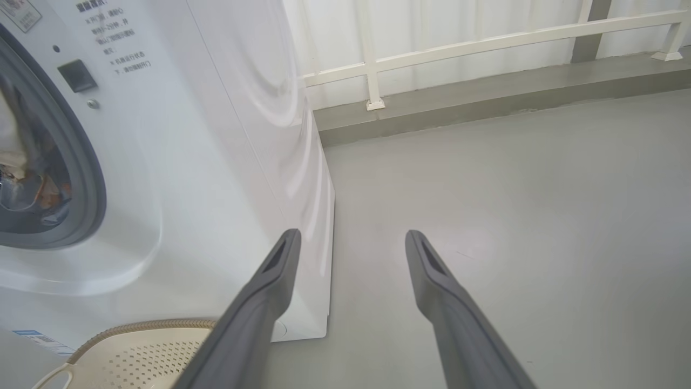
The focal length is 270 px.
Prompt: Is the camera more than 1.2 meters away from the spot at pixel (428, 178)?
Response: no

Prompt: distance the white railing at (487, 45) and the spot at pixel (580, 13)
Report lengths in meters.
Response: My estimate is 0.32 meters.

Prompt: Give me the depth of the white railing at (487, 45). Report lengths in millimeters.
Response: About 942 millimeters.

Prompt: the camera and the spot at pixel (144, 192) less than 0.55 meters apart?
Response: yes

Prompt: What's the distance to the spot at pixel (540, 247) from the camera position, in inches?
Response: It's roughly 21 inches from the lens.

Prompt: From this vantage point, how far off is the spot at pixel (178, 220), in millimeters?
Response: 274 millimeters.

